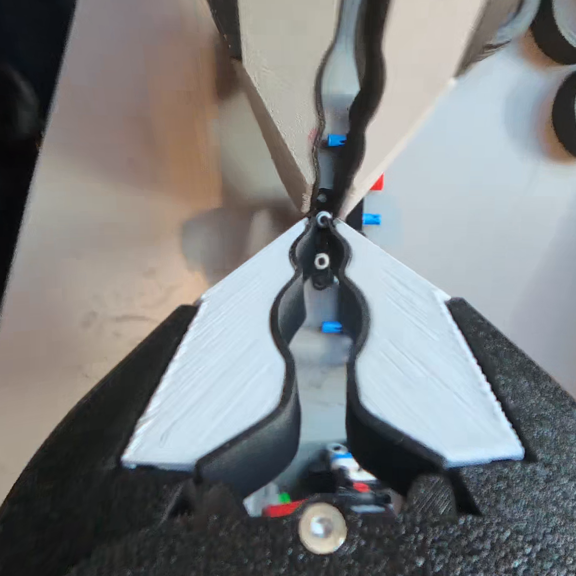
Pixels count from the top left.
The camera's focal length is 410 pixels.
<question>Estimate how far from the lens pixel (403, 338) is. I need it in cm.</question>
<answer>About 8.5 centimeters.</answer>
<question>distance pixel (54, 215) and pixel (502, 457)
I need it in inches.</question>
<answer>About 6.8 inches.</answer>
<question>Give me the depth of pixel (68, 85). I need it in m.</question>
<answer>About 0.161 meters.</answer>
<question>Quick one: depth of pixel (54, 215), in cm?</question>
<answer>About 17.1 centimeters.</answer>
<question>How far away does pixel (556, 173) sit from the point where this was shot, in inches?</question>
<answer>About 7.1 inches.</answer>
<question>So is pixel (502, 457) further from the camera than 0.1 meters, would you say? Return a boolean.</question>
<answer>False</answer>
